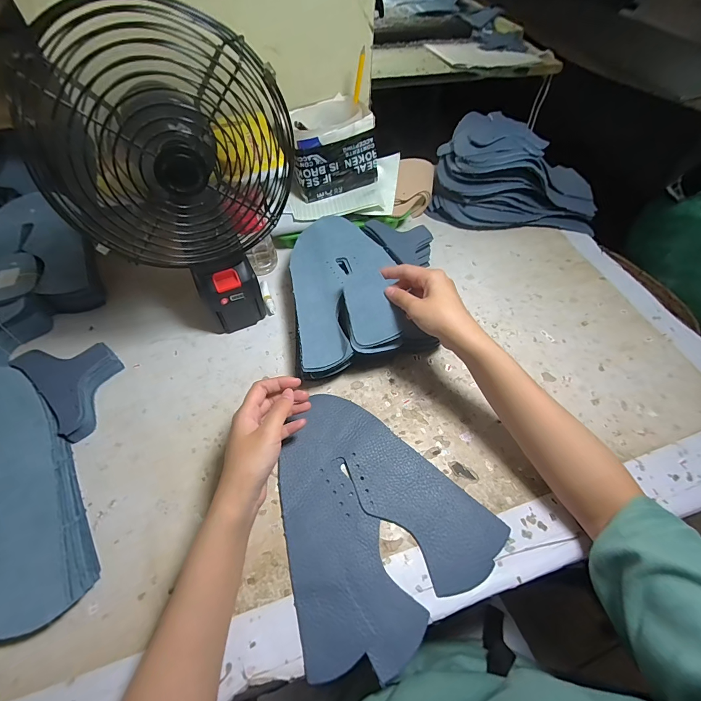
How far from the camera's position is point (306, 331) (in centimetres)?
43.6

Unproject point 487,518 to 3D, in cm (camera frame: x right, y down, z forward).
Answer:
(14.7, 18.0, 36.9)

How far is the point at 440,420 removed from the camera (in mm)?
432

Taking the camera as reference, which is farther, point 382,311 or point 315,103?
point 315,103

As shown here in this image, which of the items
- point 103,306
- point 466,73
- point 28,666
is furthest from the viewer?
point 466,73

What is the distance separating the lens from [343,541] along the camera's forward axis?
0.353 metres

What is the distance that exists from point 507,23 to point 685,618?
1238mm

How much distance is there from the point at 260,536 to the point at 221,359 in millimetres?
231

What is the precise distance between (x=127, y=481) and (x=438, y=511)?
34.7 cm

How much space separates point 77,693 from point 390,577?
28.3 centimetres

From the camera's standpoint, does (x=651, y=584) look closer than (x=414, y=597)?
Yes

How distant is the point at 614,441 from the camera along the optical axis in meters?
0.417

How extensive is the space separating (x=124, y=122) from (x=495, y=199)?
0.545 m

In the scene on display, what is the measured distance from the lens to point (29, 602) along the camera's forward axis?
12.01 inches

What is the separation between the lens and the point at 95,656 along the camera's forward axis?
0.305m

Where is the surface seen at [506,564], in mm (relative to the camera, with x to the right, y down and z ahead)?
(159, 217, 348)

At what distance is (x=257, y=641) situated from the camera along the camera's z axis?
0.311 metres

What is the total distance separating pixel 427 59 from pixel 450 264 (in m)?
0.513

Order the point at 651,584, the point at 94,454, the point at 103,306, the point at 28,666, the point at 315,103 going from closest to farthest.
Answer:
the point at 651,584 → the point at 28,666 → the point at 94,454 → the point at 103,306 → the point at 315,103

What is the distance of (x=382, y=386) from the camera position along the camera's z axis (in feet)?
1.501

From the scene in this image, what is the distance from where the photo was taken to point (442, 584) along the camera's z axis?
0.337 meters

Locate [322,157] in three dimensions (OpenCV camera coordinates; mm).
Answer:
(-42, -292, 519)
